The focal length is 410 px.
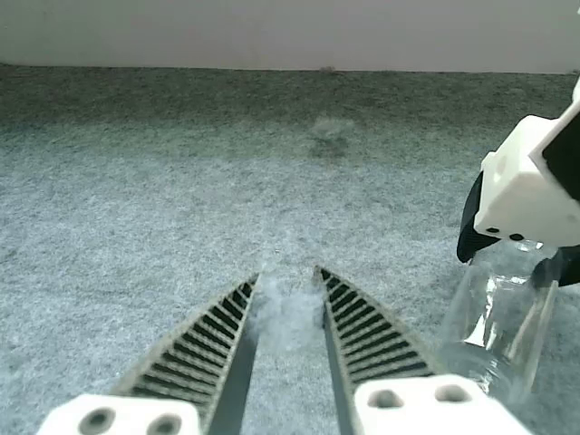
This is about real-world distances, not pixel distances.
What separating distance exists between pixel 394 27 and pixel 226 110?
182 mm

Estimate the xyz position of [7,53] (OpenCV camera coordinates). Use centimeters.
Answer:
(-32.9, -19.0, 47.4)

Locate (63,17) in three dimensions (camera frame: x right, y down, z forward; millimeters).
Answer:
(-242, -212, 437)

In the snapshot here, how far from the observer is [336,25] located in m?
0.404

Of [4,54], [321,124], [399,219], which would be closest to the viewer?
[399,219]

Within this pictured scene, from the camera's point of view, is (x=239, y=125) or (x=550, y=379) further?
(x=239, y=125)

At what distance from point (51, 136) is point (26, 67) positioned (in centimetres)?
17.4

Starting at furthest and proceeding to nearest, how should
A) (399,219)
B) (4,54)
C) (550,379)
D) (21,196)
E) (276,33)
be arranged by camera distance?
(4,54), (276,33), (21,196), (399,219), (550,379)

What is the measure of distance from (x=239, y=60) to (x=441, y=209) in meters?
0.279

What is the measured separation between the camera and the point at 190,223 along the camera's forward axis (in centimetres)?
28.1

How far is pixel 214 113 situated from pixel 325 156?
0.402 ft

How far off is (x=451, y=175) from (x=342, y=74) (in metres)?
0.181

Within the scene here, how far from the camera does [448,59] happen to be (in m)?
0.412

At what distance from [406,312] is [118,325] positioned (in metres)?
0.159

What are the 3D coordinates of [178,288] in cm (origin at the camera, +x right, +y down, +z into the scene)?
(-6.6, 4.3, 24.3)

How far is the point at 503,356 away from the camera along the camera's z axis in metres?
0.206

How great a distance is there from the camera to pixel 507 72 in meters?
0.411

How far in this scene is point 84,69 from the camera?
0.464 m

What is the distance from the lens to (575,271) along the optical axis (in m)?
0.196

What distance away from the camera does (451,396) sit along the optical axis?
8.0 centimetres

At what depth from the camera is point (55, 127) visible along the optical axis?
1.239 feet

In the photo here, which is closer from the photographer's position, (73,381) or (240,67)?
(73,381)

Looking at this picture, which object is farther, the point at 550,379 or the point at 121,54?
the point at 121,54
